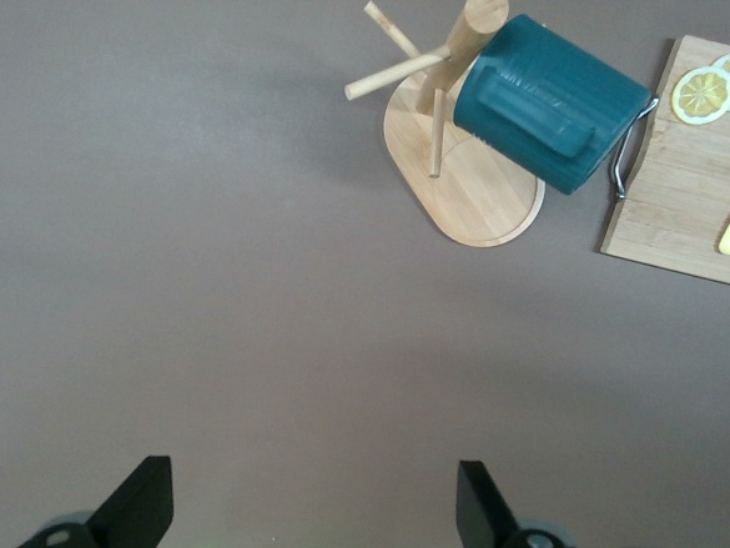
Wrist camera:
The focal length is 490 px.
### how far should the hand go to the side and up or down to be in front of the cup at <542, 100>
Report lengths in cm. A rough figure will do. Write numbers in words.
Thirteen centimetres to the right / seventeen centimetres up

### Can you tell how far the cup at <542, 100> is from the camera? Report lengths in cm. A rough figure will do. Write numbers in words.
Twenty-eight centimetres

